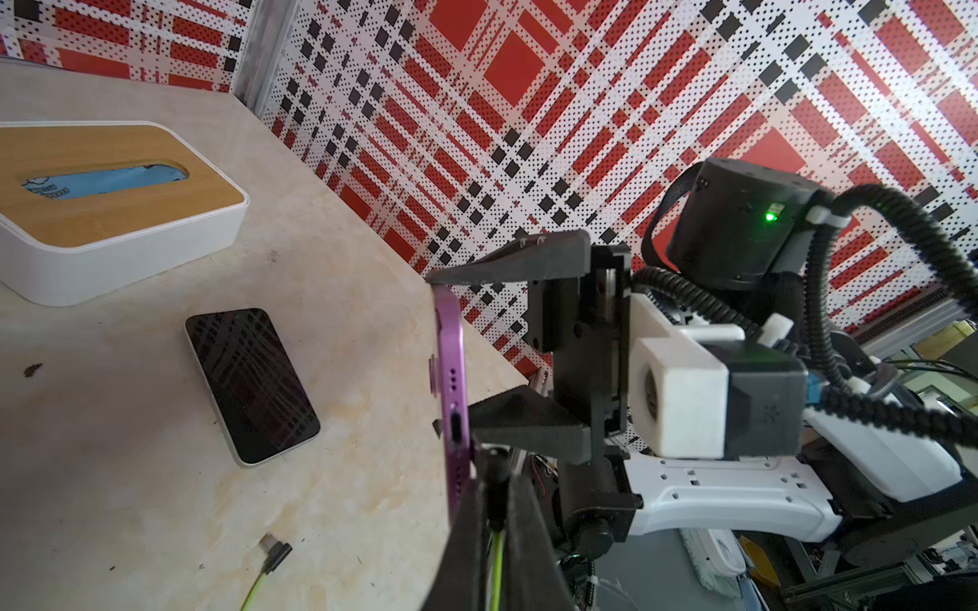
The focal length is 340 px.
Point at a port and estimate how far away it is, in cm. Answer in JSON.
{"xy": [457, 423], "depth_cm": 10.1}
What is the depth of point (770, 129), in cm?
46.8
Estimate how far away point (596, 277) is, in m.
0.19
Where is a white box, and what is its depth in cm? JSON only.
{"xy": [105, 253], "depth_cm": 26.9}
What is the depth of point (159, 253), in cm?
31.6
